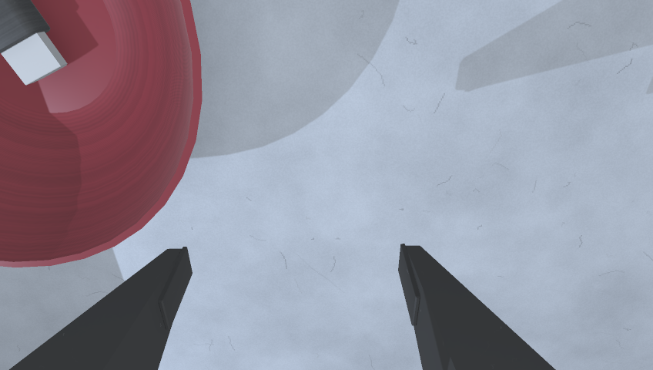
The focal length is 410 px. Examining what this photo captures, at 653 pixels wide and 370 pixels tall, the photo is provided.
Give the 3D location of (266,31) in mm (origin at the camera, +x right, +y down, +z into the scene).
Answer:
(-27, -69, 185)

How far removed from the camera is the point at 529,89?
0.195 meters

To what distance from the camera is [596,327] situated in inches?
10.33

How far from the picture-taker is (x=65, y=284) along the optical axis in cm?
25.2

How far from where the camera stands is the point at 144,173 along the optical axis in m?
0.182

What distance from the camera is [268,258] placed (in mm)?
241

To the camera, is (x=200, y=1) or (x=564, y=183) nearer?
(x=200, y=1)

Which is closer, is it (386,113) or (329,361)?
(386,113)

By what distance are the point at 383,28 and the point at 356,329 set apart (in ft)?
0.595

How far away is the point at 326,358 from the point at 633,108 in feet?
0.742

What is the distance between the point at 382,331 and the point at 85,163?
0.196m

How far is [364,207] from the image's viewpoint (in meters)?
0.225

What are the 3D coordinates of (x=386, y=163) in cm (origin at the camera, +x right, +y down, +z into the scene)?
(3.1, -1.1, 21.3)

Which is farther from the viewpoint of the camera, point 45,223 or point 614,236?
point 614,236

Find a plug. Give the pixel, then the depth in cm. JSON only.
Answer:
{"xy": [27, 42], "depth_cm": 17.4}

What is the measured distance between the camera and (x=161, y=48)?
0.568 ft

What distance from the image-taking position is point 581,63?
0.190 meters

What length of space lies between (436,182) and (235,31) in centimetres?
12.4
